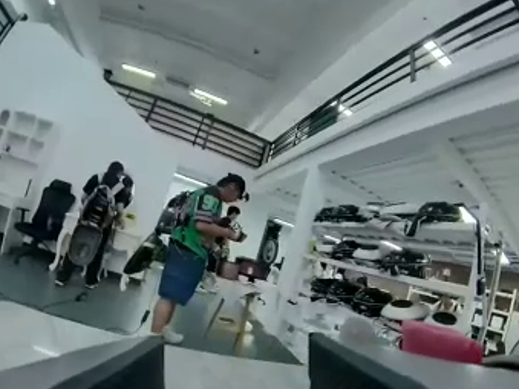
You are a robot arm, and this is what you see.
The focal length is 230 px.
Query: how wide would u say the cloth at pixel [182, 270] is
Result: Approximately 1.0 feet.
